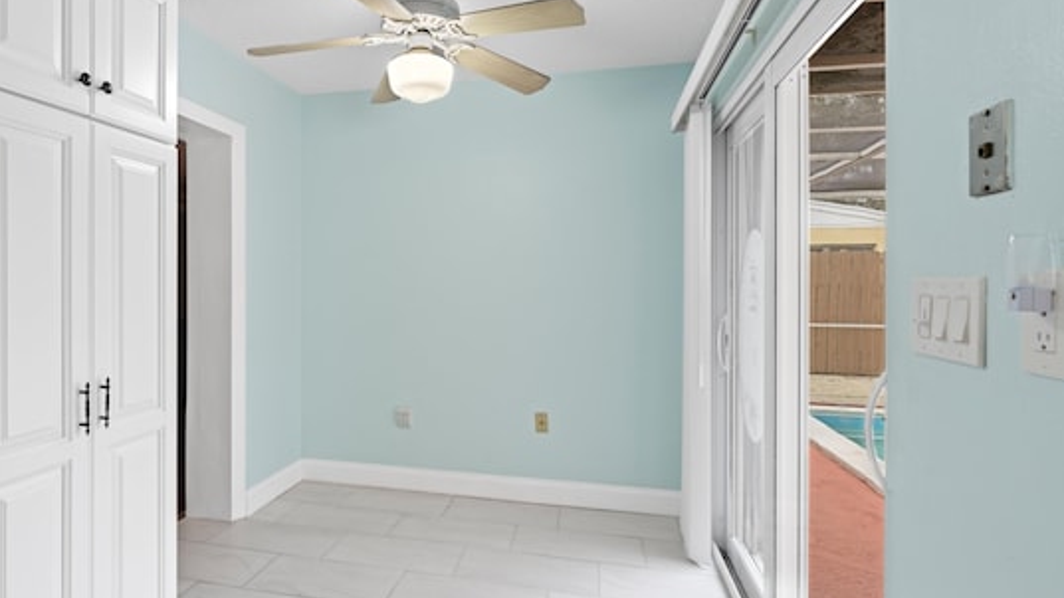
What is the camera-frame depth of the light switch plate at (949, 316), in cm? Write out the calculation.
Edge pixels: (951, 276), (951, 362)
True span parallel to the image plane ~ 12.9 cm
Span in the image = 362 - 276 = 86 px
Focal length ~ 620 px
Depth = focal length * true span / span in the image = 620 * 12.9 / 86 = 93.0 cm
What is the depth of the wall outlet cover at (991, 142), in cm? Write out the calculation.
Edge pixels: (991, 105), (990, 195)
True span parallel to the image plane ~ 12.1 cm
Span in the image = sqrt((991 - 990)**2 + (195 - 105)**2) = 90 px
Depth = focal length * true span / span in the image = 620 * 12.1 / 90 = 83.4 cm
